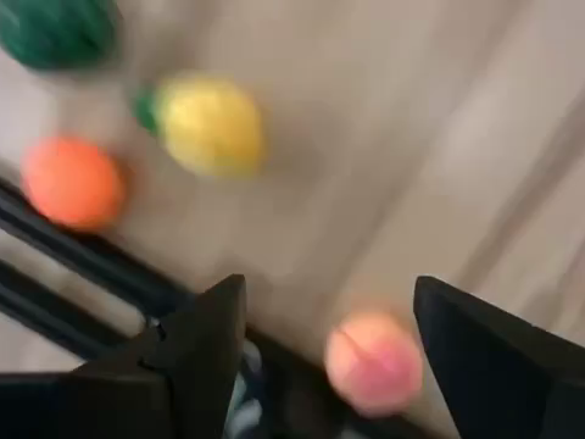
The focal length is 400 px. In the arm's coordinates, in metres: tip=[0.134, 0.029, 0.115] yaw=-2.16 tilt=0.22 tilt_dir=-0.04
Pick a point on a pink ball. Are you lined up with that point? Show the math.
Pink ball: pixel (372, 361)
Going straight down, the gripper lands at: (338, 221)
Gap right in the image ≈ 0.020 m
Gap up in the image ≈ -0.076 m
Image right, in the arm's axes = (cos(yaw), sin(yaw)) = (cos(-2.16), sin(-2.16)) = (-0.556, -0.831)
Image up, in the arm's axes = (-sin(yaw), cos(yaw)) = (0.831, -0.556)
Move = gap right × image right + gap up × image up = 0.020 × (-0.556, -0.831) + (-0.076) × (0.831, -0.556) = (-0.074, 0.026) m
Goal = tip + move = (0.134, 0.029) + (-0.074, 0.026) = (0.060, 0.055) m
Length of the move = √((-0.074)² + 0.026²) = 0.078 m
Lined up (within 0.02 m)? 0.078 ≥ 0.02, so no
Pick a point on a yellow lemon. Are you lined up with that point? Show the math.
Yellow lemon: pixel (210, 122)
Going straight down, the gripper lands at: (338, 221)
Gap right in the image ≈ -0.064 m
Gap up in the image ≈ 0.055 m
Image right, in the arm's axes = (cos(yaw), sin(yaw)) = (cos(-2.16), sin(-2.16)) = (-0.556, -0.831)
Image up, in the arm's axes = (-sin(yaw), cos(yaw)) = (0.831, -0.556)
Move = gap right × image right + gap up × image up = -0.064 × (-0.556, -0.831) + 0.055 × (0.831, -0.556) = (0.081, 0.023) m
Goal = tip + move = (0.134, 0.029) + (0.081, 0.023) = (0.215, 0.052) m
Length of the move = √(0.081² + 0.023²) = 0.084 m
Lined up (within 0.02 m)? 0.084 ≥ 0.02, so no
